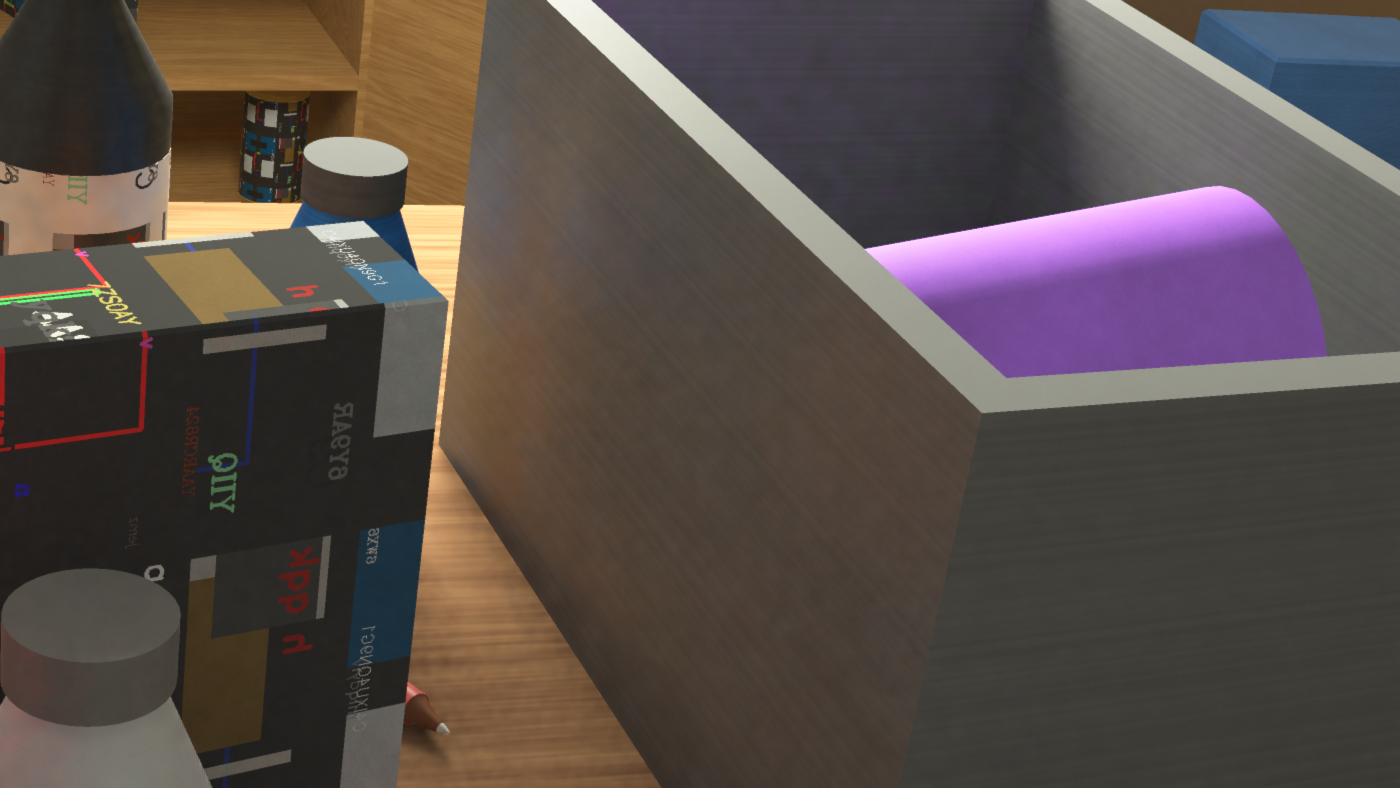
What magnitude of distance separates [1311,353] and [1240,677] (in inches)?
3.48

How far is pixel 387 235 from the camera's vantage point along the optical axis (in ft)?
2.25

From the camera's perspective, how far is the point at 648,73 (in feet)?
2.08

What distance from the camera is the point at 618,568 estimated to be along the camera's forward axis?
65.5cm

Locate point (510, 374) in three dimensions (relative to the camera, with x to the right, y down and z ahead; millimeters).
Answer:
(-58, -6, 723)

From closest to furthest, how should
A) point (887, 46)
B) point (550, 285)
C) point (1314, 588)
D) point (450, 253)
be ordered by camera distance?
point (1314, 588), point (550, 285), point (887, 46), point (450, 253)

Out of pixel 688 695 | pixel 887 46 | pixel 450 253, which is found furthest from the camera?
pixel 450 253

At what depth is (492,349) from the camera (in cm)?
73.7

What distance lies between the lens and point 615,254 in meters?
0.64

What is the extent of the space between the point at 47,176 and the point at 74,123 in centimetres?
1.9

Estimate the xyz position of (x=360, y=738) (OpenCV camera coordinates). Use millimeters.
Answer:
(-71, 72, 500)

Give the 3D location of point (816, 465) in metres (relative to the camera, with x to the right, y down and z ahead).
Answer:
(0.027, 0.016, 0.544)

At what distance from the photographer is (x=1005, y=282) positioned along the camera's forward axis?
22.43 inches

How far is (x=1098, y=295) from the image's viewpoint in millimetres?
572

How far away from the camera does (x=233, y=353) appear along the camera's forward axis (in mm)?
440

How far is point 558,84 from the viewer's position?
67.3cm

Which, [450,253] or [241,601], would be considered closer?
[241,601]

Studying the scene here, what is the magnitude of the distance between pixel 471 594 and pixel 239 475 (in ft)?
0.85

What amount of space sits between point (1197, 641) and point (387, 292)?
0.664ft

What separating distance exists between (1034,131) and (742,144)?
221 mm

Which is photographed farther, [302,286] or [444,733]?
[444,733]

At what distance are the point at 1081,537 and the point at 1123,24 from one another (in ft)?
0.93

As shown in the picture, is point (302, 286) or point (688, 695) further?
point (688, 695)
